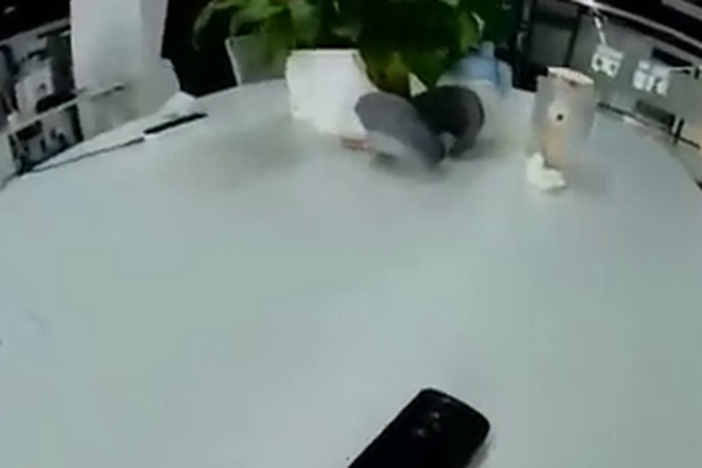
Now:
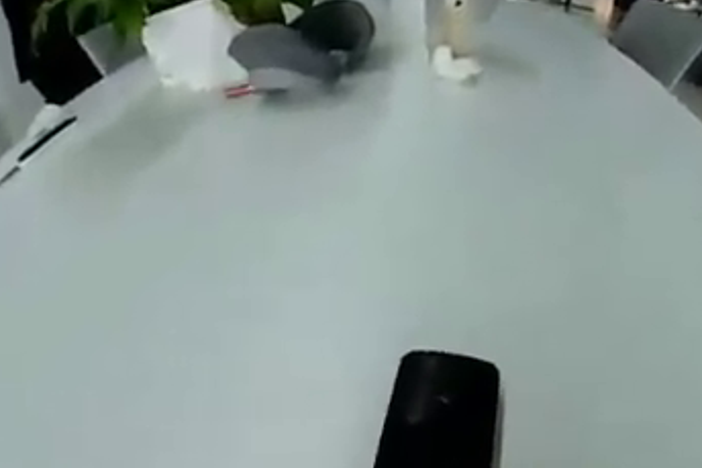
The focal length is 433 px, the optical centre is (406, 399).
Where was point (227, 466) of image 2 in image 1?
[255, 434]
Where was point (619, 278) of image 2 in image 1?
[624, 386]
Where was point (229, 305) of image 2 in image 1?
[297, 317]
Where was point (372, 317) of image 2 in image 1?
[407, 361]
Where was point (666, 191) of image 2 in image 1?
[697, 324]
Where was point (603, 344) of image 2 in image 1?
[591, 433]
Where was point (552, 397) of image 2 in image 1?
[533, 461]
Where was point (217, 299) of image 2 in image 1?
[289, 310]
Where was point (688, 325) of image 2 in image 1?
[676, 439]
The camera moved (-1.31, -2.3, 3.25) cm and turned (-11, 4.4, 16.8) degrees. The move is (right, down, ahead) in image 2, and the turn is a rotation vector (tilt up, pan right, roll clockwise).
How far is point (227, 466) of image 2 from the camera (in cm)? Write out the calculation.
Same point in image 1: (255, 434)
Lens distortion: too large to triangulate
Depth by eye ≈ 14.9 cm
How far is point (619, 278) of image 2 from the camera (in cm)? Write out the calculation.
Same point in image 1: (624, 386)
Lens distortion: too large to triangulate
Depth by eye ≈ 19.6 cm
